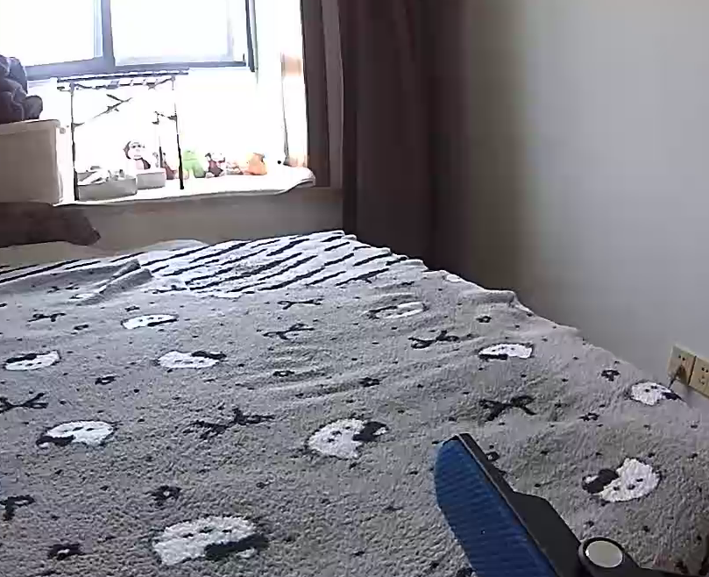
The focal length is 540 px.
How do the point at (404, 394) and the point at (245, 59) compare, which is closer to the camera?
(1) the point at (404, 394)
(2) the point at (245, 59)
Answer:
(1)
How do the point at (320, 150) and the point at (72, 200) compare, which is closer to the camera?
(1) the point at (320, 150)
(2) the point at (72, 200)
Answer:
(2)
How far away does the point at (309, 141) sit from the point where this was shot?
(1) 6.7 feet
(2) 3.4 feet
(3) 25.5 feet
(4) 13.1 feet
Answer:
(1)
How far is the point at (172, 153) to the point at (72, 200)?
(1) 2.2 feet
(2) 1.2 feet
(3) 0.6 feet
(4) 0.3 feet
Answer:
(1)
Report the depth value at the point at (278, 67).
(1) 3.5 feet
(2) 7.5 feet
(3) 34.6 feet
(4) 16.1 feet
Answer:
(2)
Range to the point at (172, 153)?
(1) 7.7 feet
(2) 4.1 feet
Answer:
(1)
